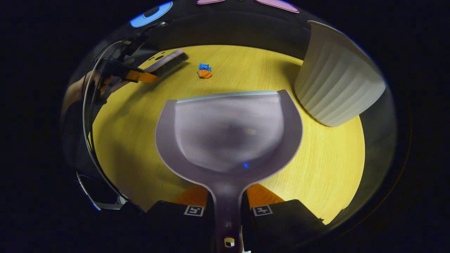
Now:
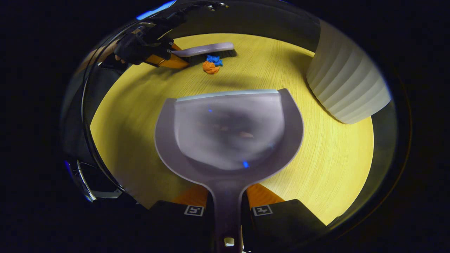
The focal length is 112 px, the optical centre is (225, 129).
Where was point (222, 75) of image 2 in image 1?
[218, 89]
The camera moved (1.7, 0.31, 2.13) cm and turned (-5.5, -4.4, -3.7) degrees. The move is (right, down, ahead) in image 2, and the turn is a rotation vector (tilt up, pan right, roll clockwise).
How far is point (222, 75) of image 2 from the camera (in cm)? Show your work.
In image 1: (218, 89)
Lens distortion: too large to triangulate
Depth: about 21.3 cm
